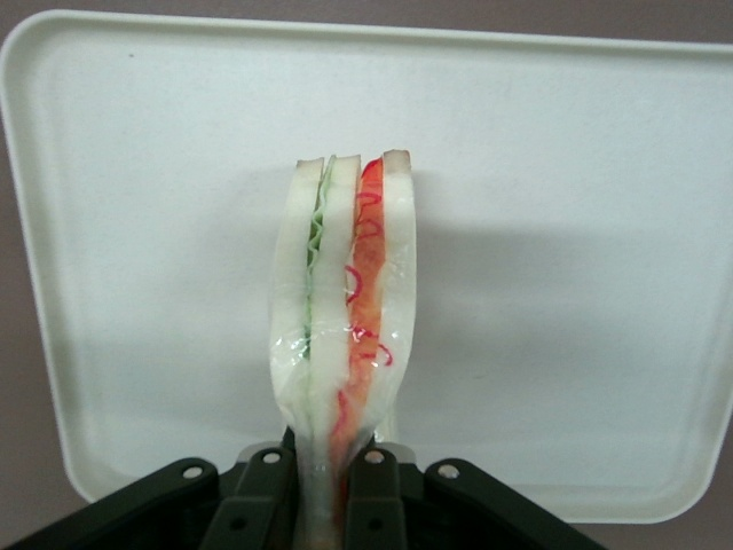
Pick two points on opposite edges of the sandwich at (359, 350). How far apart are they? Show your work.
Real size ~ 4.4 cm
Endpoints: (269, 350), (410, 350)
Size in pixels = 410 - 269 = 141 px
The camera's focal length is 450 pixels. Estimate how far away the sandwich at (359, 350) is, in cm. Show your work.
Depth = focal length * real size / size in pixels = 450 * 4.4 / 141 = 14.0 cm
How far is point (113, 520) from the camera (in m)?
0.093
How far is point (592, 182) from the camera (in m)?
0.224
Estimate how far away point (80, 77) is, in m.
0.206
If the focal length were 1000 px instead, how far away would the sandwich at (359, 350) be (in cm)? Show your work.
Depth = focal length * real size / size in pixels = 1000 * 4.4 / 141 = 31.2 cm
